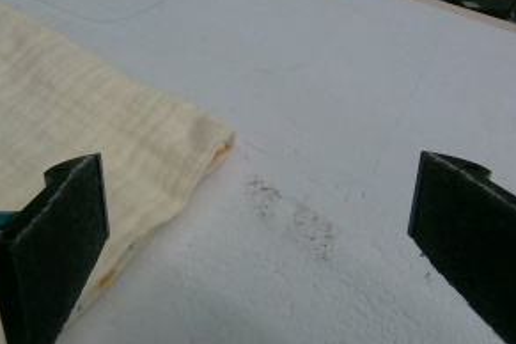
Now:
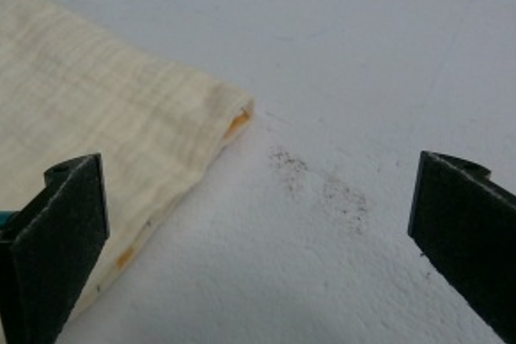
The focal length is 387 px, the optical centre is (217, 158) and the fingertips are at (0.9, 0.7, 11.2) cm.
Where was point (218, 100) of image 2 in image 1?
[202, 133]
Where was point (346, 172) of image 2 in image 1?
[316, 201]
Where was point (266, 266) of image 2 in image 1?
[238, 288]
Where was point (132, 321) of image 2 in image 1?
[111, 338]
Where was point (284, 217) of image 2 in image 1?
[256, 242]
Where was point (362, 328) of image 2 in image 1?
out of view
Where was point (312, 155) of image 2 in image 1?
[285, 184]
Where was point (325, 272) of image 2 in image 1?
[291, 294]
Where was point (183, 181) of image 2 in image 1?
[166, 210]
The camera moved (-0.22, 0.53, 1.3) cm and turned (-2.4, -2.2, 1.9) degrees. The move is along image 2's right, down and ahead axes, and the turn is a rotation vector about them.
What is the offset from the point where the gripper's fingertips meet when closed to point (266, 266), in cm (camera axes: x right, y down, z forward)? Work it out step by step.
Same point in image 1: (238, 288)
Lens distortion: small
Corrected for the turn = (238, 288) rotated by (2.4, 2.2, -1.9) degrees = (257, 270)
Disparity in x = 257 - 266 = -9 px, too small to triangulate
Estimated depth ≈ 14.1 cm
Right of the camera = (x - centre x) * depth / focal length = (266 - 217) * 14.1 / 387 = 1.8 cm
Down from the camera = (y - centre y) * depth / focal length = (266 - 158) * 14.1 / 387 = 3.9 cm
From the fingertips = (right, down, depth) - fingertips = (1.8, 3.9, 14.1) - (0.9, 0.7, 11.2) = (0.9, 3.2, 2.9) cm
Would closing now pinch that exact spot? no
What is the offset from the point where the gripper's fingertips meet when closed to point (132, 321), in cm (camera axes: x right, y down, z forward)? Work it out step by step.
Same point in image 1: (111, 338)
Lens distortion: small
Corrected for the turn = (111, 338) rotated by (2.4, 2.2, -1.9) degrees = (134, 320)
Disparity in x = 134 - 132 = 2 px, too small to triangulate
Estimated depth ≈ 12.7 cm
Right of the camera = (x - centre x) * depth / focal length = (132 - 217) * 12.7 / 387 = -2.8 cm
Down from the camera = (y - centre y) * depth / focal length = (321 - 158) * 12.7 / 387 = 5.3 cm
From the fingertips = (right, down, depth) - fingertips = (-2.8, 5.3, 12.7) - (0.9, 0.7, 11.2) = (-3.7, 4.6, 1.5) cm
Would closing now pinch that exact spot? no
